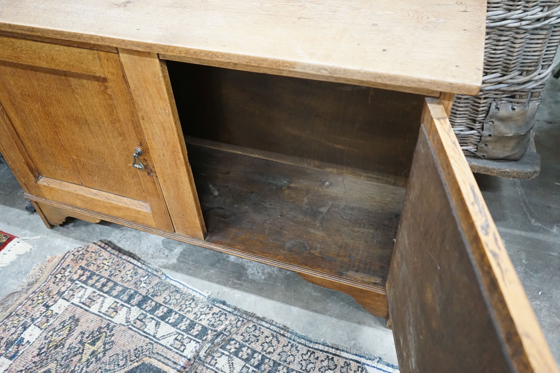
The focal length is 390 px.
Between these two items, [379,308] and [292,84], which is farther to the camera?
[292,84]

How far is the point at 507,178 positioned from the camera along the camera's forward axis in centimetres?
176

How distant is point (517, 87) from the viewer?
120 cm

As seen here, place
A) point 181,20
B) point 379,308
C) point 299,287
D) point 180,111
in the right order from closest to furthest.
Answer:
point 181,20 → point 379,308 → point 299,287 → point 180,111

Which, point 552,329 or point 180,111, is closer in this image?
point 552,329

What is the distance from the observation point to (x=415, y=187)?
0.80 metres

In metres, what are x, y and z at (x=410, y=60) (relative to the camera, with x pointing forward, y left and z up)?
(0.75, -0.25, 0.24)

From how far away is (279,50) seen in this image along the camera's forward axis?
2.57 feet

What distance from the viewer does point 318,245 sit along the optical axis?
1.26 m

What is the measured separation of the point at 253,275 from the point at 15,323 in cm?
80

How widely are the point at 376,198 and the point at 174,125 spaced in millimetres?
797

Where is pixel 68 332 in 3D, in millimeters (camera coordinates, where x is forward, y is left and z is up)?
(1269, 689, -478)

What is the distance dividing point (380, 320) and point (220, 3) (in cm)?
108

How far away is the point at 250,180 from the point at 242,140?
0.23 meters

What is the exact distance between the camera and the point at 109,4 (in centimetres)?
98

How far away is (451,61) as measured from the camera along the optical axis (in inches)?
29.0

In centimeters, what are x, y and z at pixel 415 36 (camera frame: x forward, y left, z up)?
(81, -28, 31)

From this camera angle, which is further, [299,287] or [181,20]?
[299,287]

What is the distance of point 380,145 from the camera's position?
4.73ft

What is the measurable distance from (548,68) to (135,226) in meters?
1.41

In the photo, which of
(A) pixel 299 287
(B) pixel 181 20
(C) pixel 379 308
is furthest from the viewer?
(A) pixel 299 287

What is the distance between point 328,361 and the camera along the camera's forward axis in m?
1.19

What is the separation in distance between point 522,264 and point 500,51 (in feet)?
2.48
